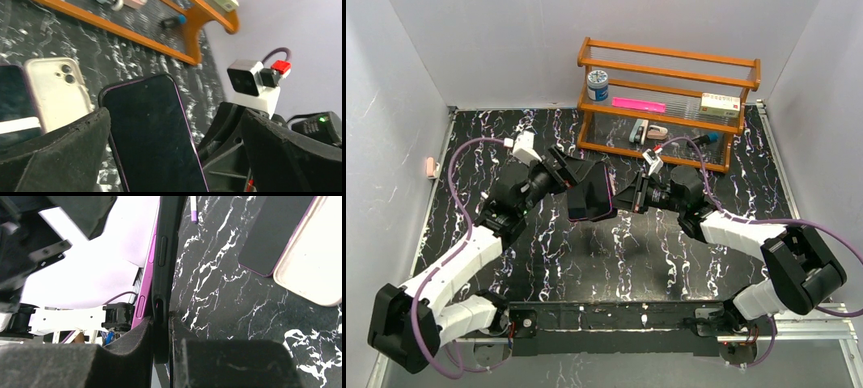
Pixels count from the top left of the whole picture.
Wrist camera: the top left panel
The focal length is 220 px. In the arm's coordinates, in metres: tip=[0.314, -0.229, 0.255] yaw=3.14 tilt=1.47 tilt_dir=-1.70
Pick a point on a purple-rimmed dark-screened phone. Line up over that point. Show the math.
Purple-rimmed dark-screened phone: at (155, 136)
Going straight down, the gripper lands at: (33, 160)
Offset right in the picture ≈ 0.033 m
Offset up in the picture ≈ 0.002 m
Picture right, in the arm's axes = (cos(yaw), sin(yaw)) = (cos(3.14), sin(3.14)) = (-1.000, 0.002)
Picture up, in the arm's axes = (-sin(yaw), cos(yaw)) = (-0.002, -1.000)
Move = offset right · picture right + offset up · picture up = 0.033 · (-1.000, 0.002) + 0.002 · (-0.002, -1.000) = (-0.033, -0.002) m
Goal = tip + move = (0.314, -0.229) + (-0.033, -0.002) = (0.281, -0.231) m
Length of the move = √((-0.033)² + (-0.002)²) = 0.033 m
Lined up to begin with (within 0.02 m)? 0.033 ≥ 0.02, so no
